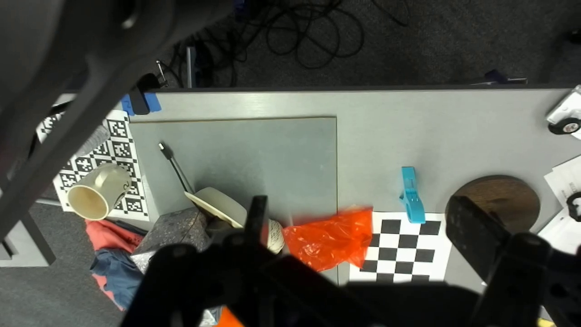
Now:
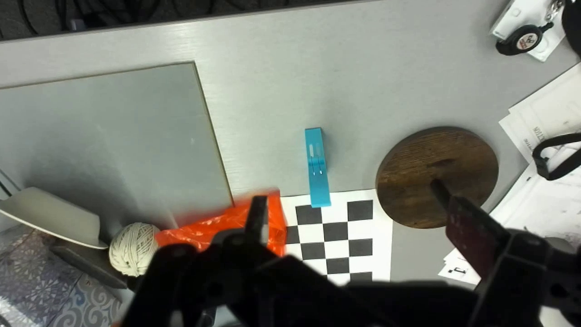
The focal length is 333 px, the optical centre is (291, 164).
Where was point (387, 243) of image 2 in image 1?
[446, 254]
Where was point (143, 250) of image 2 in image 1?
[274, 239]
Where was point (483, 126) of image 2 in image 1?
[532, 178]
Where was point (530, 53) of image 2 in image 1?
[572, 134]
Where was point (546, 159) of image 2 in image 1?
[577, 205]
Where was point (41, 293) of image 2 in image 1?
hidden
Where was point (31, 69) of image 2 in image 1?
[226, 110]
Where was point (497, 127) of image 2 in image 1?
[542, 180]
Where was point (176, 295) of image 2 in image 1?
on the gripper
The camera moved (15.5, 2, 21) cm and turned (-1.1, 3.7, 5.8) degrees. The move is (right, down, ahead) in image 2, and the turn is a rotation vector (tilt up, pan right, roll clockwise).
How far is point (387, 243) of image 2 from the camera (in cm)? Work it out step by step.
Same point in image 1: (446, 254)
Lens distortion: small
Without the rotation = (446, 254) rotated by (1.1, -3.7, -5.8) degrees = (428, 230)
Disparity in x = 428 - 387 = 41 px
Pixels from centre = 428 - 291 = 137 px
Depth = (focal length * move right - pixels from centre * move ahead) / disparity = (333 * 15.5 - 137 * 21) / 41 = (5161.5 - 2877) / 41 = 2284.5 / 41 = 55.7 cm
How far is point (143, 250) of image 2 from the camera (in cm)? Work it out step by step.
Same point in image 1: (274, 239)
Lens distortion: small
Without the rotation = (274, 239) rotated by (1.1, -3.7, -5.8) degrees = (260, 235)
Disparity in x = 260 - 143 = 117 px
Pixels from centre = 260 - 291 = -31 px
Depth = (focal length * move right - pixels from centre * move ahead) / disparity = (333 * 15.5 - (-31) * 21) / 117 = (5161.5 - (-651)) / 117 = 5812.5 / 117 = 49.7 cm
